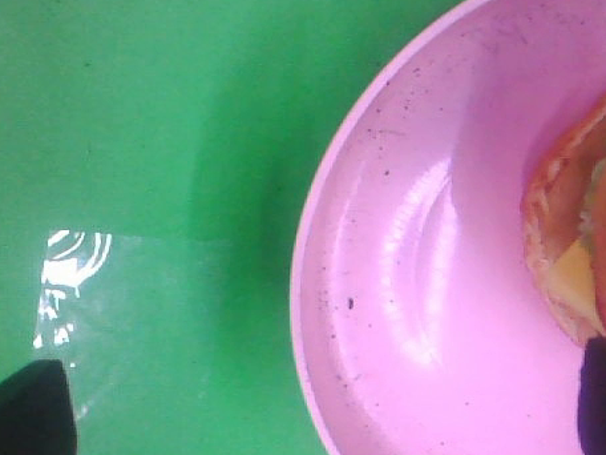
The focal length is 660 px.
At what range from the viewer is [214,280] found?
0.726 feet

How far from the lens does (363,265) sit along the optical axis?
21.7cm

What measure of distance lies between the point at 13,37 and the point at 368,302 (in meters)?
0.137

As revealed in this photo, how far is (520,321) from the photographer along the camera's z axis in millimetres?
229

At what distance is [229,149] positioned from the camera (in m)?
0.214

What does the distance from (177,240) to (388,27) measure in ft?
0.317

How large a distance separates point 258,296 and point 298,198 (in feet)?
0.116

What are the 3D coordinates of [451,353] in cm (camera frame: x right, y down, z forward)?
(5.1, 4.3, 22.8)

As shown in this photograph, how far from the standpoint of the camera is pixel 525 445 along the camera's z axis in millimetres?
235

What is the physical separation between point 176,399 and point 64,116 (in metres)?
0.099

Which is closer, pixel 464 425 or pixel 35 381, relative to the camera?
pixel 35 381

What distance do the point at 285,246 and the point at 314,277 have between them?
19mm

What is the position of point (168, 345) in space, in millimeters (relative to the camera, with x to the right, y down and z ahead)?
(-45, 39, 223)

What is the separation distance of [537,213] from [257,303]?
9.4cm

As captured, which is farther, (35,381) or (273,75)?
(273,75)

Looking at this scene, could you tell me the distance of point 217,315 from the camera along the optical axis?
0.223 m

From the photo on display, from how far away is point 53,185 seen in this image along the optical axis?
21.1cm

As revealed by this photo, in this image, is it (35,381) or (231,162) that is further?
(231,162)

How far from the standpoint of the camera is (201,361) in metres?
0.225

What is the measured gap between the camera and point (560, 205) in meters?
0.188

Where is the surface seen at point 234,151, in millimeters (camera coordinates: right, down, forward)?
(-22, -25, 215)
